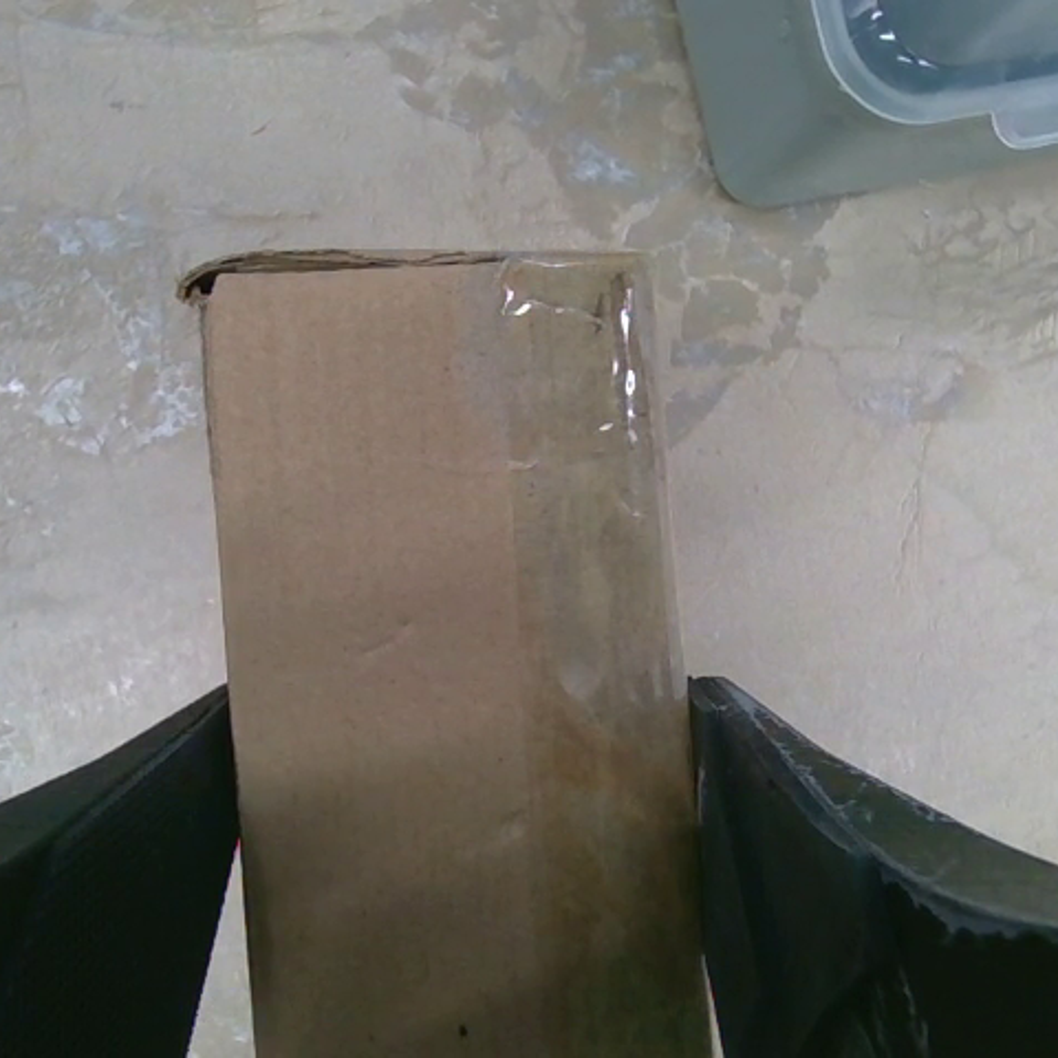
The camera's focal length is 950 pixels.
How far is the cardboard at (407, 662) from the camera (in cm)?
12.3
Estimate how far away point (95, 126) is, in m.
0.290
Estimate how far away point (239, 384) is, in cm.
12.2
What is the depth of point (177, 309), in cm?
29.4
